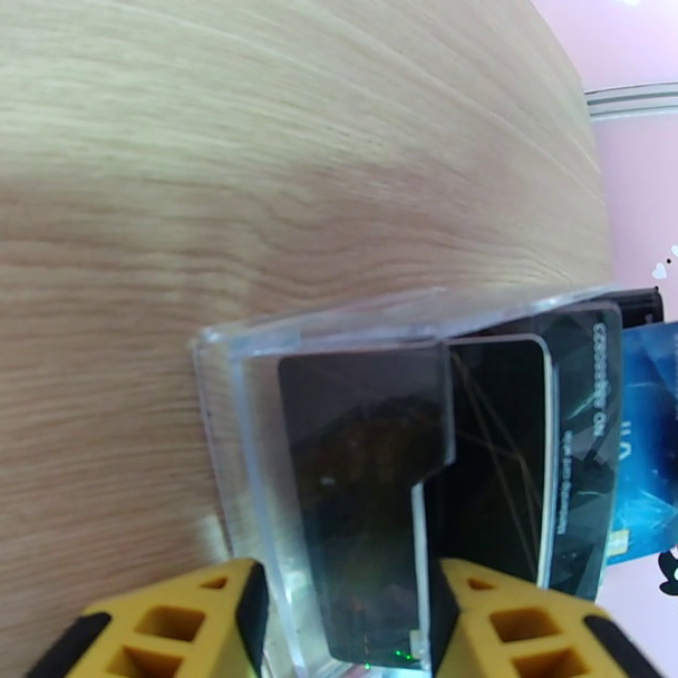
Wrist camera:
In the eye-in-hand camera, the up/down gap between the gripper's aim and the blue credit card @ <659, 364> is 3.2 centimeters up.
In the pointing direction, the distance still to close between the jaws and the blue credit card @ <659, 364> is 3.4 centimeters.
The sideways correction needed to align the end effector with the blue credit card @ <659, 364> is 8.5 centimeters right.
